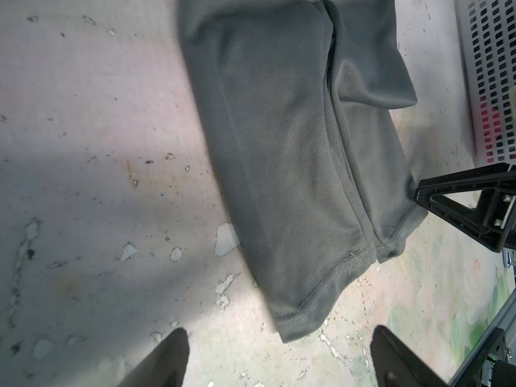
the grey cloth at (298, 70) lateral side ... right
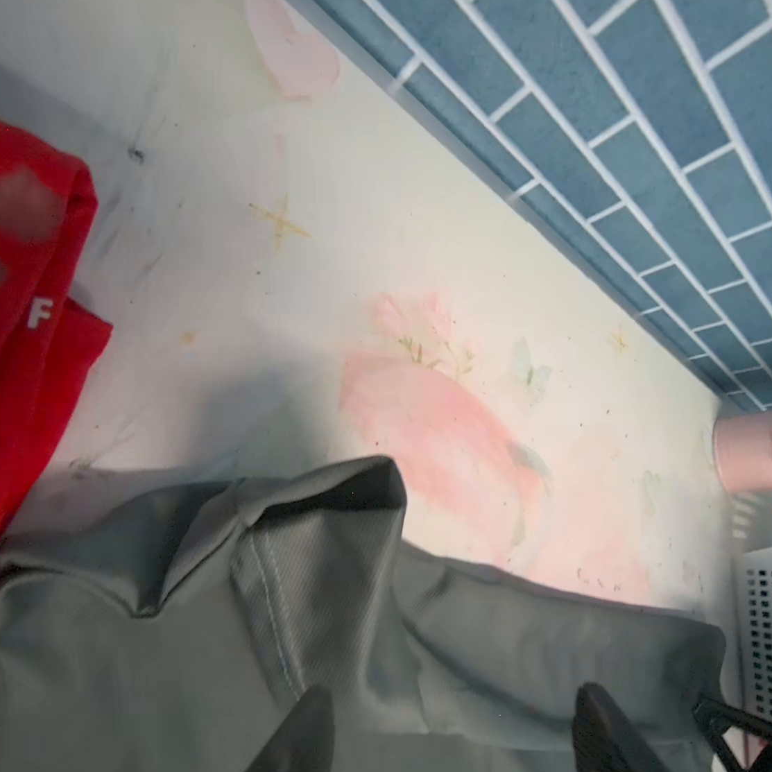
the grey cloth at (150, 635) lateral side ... left
